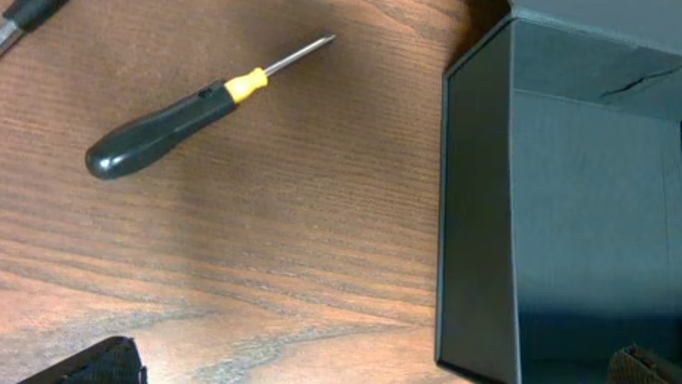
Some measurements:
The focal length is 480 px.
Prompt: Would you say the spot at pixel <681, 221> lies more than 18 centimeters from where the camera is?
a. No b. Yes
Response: b. Yes

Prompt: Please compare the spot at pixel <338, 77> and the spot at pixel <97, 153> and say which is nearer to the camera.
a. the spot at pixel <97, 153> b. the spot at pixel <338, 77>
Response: a. the spot at pixel <97, 153>

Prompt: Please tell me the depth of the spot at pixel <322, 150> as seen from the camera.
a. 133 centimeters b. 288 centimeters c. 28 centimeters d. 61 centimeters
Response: c. 28 centimeters

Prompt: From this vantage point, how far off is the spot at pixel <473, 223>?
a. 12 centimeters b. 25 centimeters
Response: b. 25 centimeters

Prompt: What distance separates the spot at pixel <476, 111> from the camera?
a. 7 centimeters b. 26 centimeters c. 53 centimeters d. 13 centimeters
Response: b. 26 centimeters

